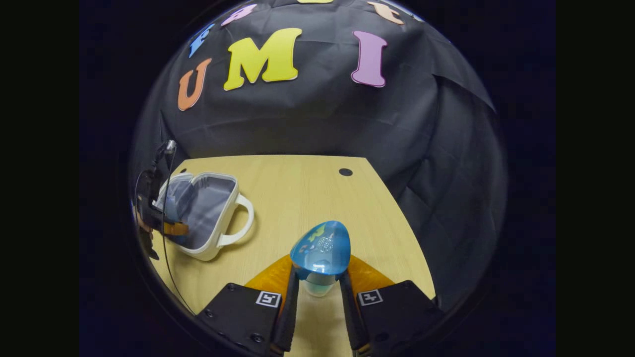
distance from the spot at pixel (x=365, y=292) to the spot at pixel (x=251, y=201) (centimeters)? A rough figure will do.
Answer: It's about 44 cm.
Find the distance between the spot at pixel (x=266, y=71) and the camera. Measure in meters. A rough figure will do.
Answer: Roughly 0.46 m.
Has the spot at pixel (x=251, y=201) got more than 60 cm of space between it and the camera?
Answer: no
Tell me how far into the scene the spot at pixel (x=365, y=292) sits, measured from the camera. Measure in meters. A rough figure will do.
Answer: It's about 0.06 m away.
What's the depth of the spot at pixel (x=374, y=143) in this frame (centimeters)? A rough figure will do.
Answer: The spot at pixel (x=374, y=143) sits about 74 cm away.
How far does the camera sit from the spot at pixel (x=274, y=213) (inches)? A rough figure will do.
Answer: 16 in from the camera.
